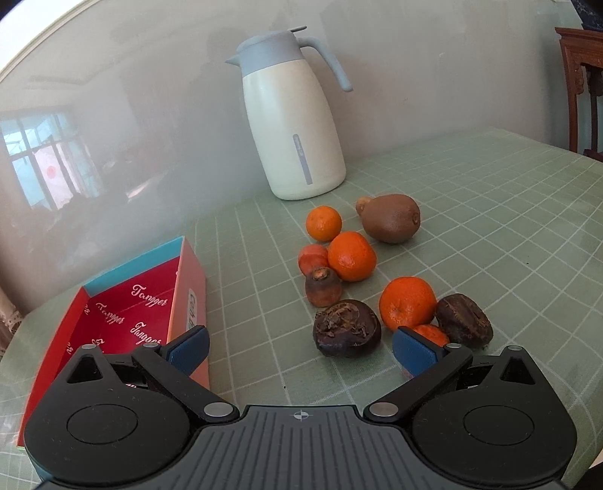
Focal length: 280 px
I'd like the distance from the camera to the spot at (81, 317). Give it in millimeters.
250 mm
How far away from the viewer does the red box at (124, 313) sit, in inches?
11.7 in
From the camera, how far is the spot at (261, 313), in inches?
9.4 in
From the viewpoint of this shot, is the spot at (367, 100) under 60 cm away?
yes
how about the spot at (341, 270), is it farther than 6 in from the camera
yes
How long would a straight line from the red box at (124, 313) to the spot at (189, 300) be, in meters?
0.152 m
